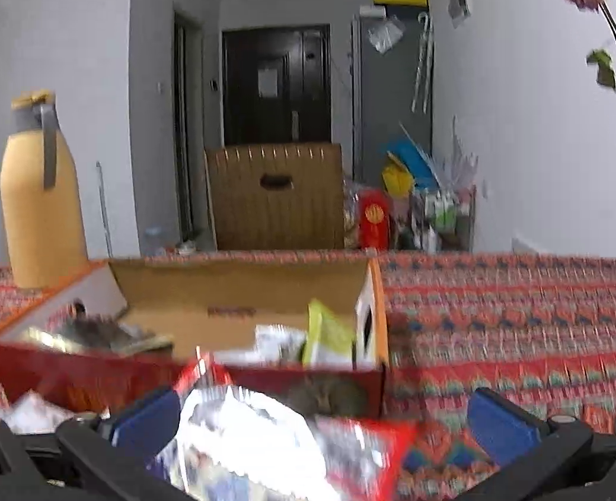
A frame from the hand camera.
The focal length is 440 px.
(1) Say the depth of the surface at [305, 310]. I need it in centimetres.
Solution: Maybe 49.3 centimetres.
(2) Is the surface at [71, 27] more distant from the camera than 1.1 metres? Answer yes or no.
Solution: yes
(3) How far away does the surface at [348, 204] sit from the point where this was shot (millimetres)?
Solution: Roughly 2004 millimetres.
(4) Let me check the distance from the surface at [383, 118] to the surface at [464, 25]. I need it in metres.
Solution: I get 1.039 metres.
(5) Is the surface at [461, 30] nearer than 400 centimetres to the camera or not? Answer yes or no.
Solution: yes
